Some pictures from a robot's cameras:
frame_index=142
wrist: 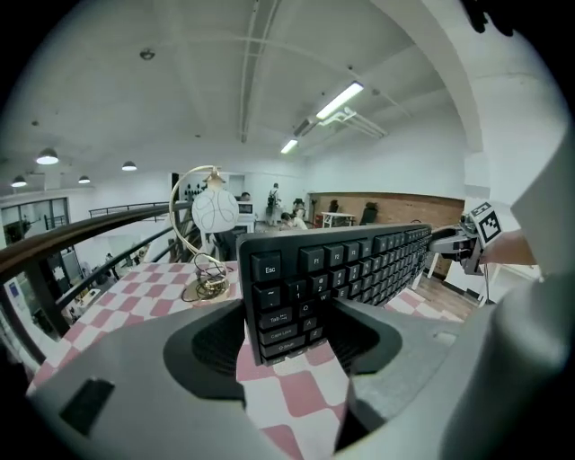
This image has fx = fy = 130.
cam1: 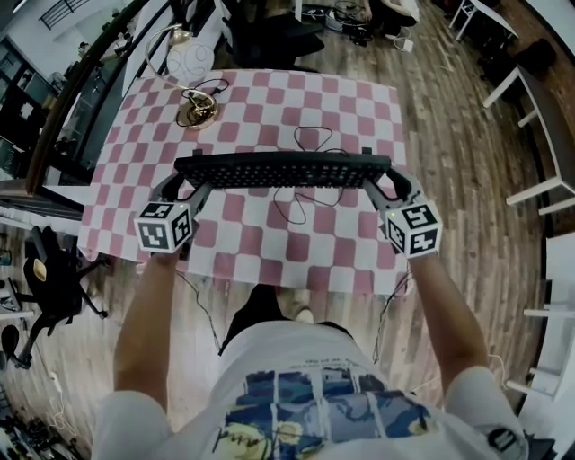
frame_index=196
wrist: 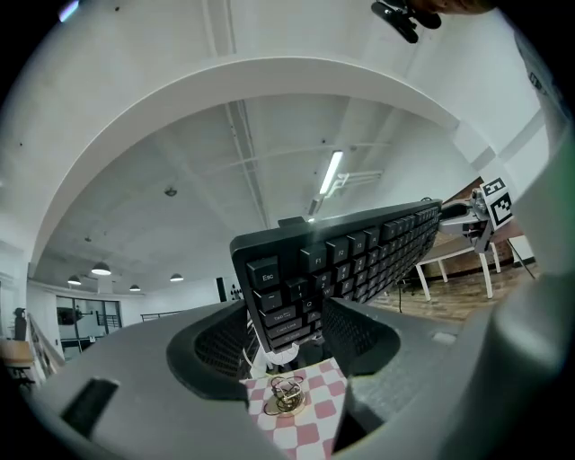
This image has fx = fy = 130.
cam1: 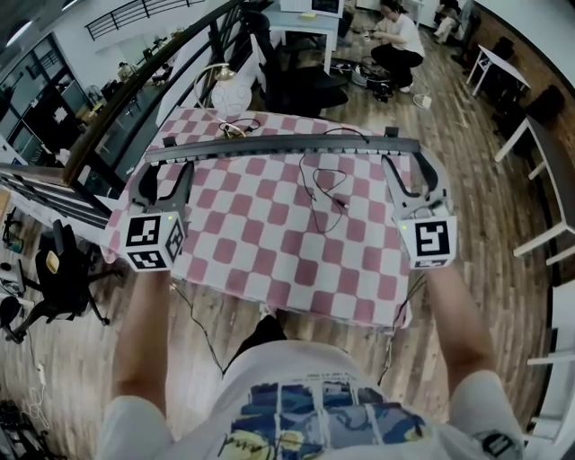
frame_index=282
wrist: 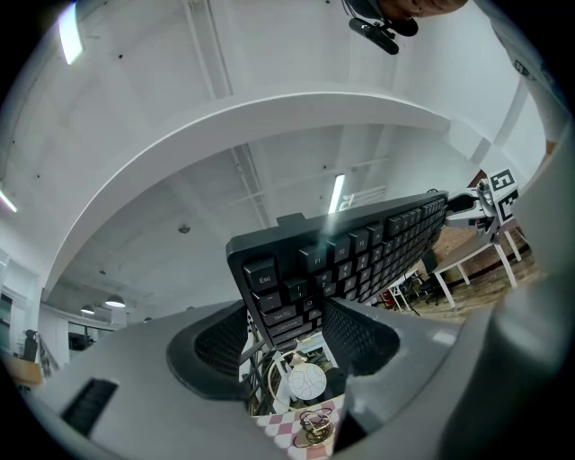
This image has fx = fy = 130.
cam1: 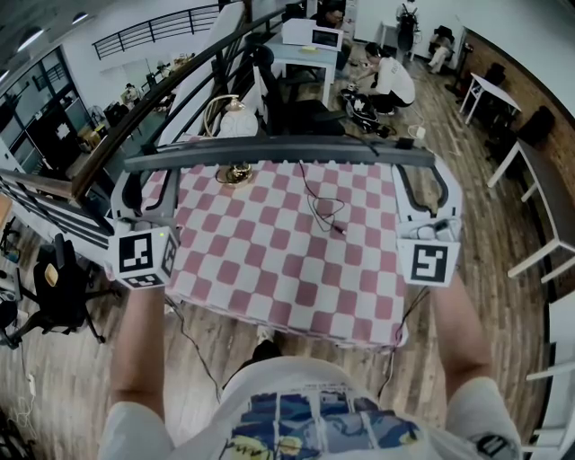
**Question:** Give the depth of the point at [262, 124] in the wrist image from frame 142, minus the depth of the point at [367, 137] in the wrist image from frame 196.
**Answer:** 1.39 m

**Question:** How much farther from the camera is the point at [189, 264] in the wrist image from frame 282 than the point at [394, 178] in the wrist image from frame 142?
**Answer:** 1.27 m

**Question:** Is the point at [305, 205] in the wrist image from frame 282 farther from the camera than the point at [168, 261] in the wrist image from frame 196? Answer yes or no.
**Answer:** No

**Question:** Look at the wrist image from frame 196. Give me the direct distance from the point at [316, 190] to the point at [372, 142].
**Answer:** ~2.04 m

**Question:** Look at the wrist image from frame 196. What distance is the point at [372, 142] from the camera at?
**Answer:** ~2.52 m

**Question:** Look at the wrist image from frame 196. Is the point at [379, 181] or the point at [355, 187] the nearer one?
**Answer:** The point at [379, 181]

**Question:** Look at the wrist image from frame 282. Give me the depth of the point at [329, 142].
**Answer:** ~2.25 m

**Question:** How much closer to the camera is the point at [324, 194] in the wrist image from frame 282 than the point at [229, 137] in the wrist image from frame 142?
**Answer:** 1.44 m

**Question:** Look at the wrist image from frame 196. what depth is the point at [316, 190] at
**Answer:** ~4.08 m

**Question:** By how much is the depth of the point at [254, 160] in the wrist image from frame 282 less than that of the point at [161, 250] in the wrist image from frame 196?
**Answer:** 1.93 m

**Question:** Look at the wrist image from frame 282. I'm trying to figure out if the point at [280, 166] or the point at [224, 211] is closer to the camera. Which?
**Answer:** The point at [280, 166]

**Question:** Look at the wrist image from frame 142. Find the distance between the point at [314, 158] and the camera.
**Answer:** ~5.64 m

